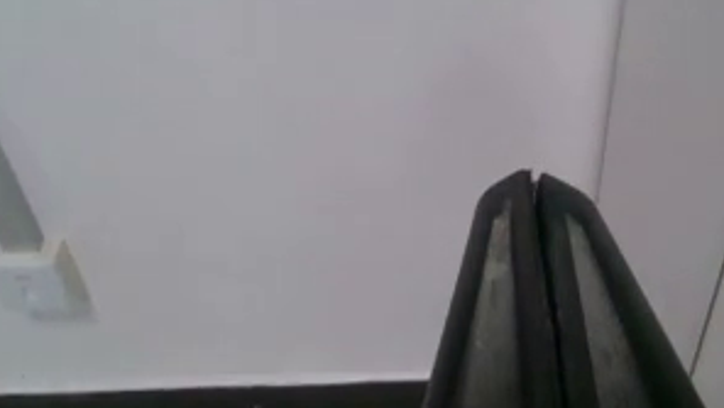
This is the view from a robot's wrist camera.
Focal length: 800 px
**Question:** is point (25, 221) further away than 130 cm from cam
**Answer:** Nope

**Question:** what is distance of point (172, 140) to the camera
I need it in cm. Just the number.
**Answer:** 60.4

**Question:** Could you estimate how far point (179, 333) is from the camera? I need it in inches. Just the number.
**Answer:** 29.0

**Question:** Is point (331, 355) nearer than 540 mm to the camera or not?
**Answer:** Nope

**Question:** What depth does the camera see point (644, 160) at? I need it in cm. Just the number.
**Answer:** 46.8

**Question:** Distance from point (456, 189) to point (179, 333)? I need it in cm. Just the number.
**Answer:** 29.1

